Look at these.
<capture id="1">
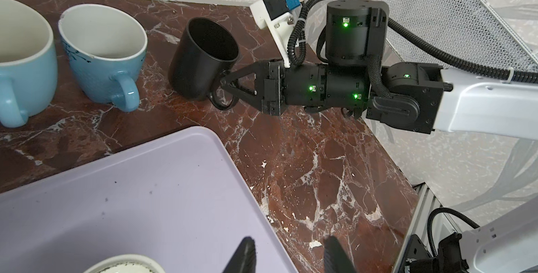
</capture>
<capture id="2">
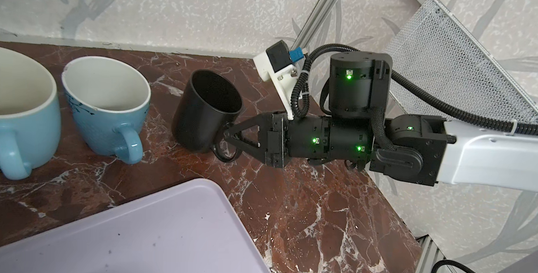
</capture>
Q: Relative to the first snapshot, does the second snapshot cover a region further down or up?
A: up
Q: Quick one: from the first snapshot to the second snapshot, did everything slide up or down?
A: down
